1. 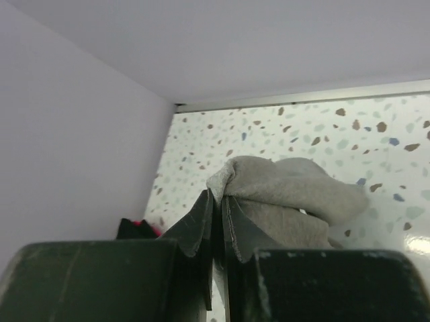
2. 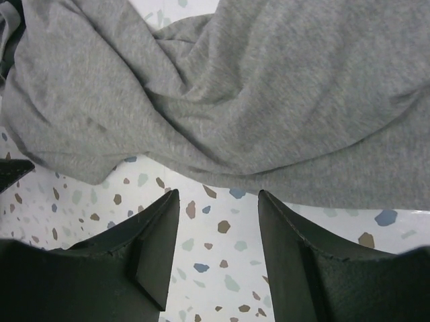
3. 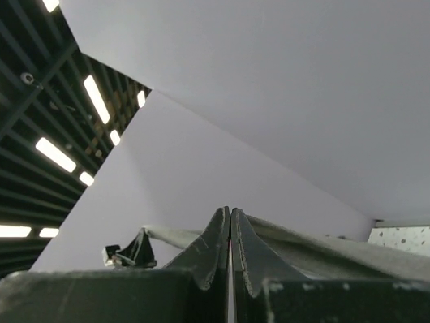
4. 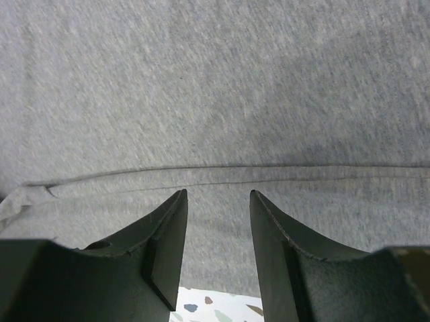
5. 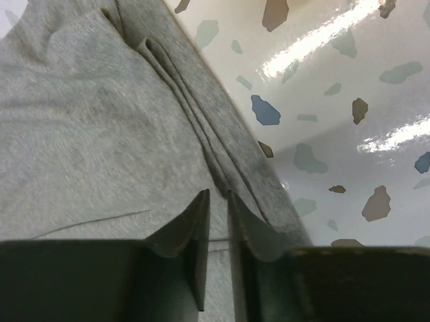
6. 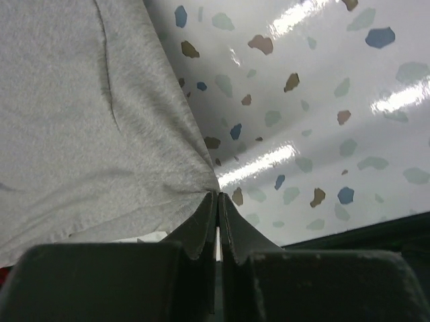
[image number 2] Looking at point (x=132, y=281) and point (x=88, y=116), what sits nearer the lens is point (x=132, y=281).
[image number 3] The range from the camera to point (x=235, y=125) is one thousand thirty-five millimetres.
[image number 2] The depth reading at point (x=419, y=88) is one hundred fifty-two millimetres.
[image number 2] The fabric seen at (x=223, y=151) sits two hundred eighteen millimetres from the camera.
